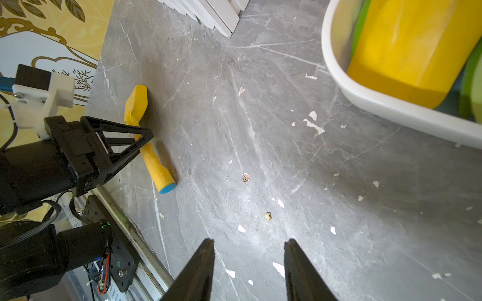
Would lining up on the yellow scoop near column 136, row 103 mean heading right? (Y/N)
N
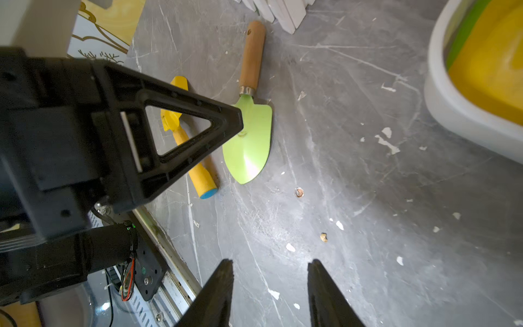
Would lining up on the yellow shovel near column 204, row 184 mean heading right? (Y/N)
N
